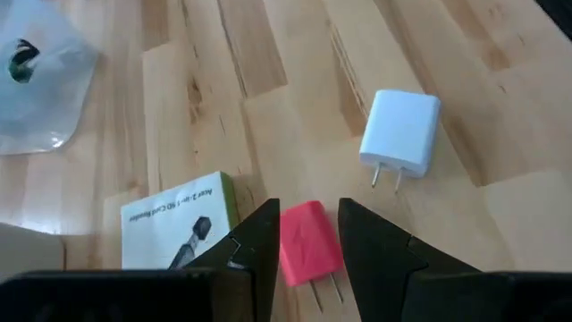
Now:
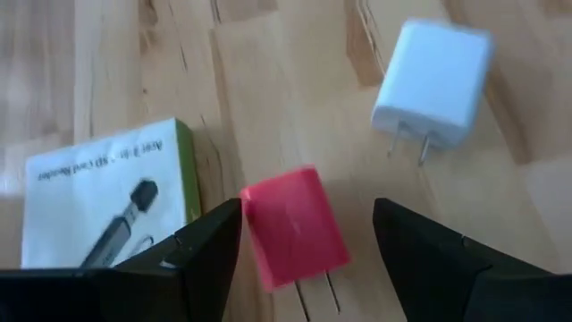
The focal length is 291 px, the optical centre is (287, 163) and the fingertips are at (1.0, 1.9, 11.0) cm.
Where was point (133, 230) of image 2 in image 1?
[196, 253]
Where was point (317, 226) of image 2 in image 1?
[321, 242]
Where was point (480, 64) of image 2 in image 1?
[431, 117]
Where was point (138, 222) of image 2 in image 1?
[199, 247]
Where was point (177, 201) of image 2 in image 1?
[225, 230]
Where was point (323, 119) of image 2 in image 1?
[325, 162]
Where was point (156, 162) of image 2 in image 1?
[209, 203]
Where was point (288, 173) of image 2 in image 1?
[299, 206]
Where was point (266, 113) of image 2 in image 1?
[284, 161]
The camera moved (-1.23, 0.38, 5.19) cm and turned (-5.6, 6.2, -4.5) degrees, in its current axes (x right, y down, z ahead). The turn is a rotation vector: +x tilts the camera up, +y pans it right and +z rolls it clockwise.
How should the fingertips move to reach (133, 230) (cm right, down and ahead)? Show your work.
Match in image 1: (196, 253)
Lens distortion: small
Without the rotation = (196, 253) rotated by (5.6, -6.2, 4.5) degrees = (157, 217)
Shift in x = 157 - 133 = 24 px
Pixels from centre = 157 - 287 = -130 px
Depth = (focal length * move right - pixels from centre * move ahead) / shift = (291 * (-1.23) - (-130) * 5.19) / 24 = (-357.93 - (-674.7)) / 24 = 316.77 / 24 = 13.2 cm
Right of the camera = (x - centre x) * depth / focal length = (133 - 287) * 13.2 / 291 = -7.0 cm
Down from the camera = (y - centre y) * depth / focal length = (230 - 163) * 13.2 / 291 = 3.0 cm
Offset = (right, down, depth) - fingertips = (-7.0, 3.0, 13.2) - (1.0, 1.9, 11.0) = (-8.0, 1.1, 2.2) cm
Between the fingers? no
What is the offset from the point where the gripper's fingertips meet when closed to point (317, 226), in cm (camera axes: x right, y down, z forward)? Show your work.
Match in image 1: (321, 242)
Lens distortion: small
Without the rotation = (321, 242) rotated by (5.6, -6.2, 4.5) degrees = (284, 213)
Shift in x = 284 - 317 = -33 px
Pixels from centre = 284 - 287 = -3 px
Depth = (focal length * move right - pixels from centre * move ahead) / shift = (291 * (-1.23) - (-3) * 5.19) / (-33) = (-357.93 - (-15.57)) / (-33) = -342.36 / (-33) = 10.4 cm
Right of the camera = (x - centre x) * depth / focal length = (317 - 287) * 10.4 / 291 = 1.1 cm
Down from the camera = (y - centre y) * depth / focal length = (226 - 163) * 10.4 / 291 = 2.3 cm
Offset = (right, down, depth) - fingertips = (1.1, 2.3, 10.4) - (1.0, 1.9, 11.0) = (0.1, 0.4, -0.6) cm
Between the fingers? yes
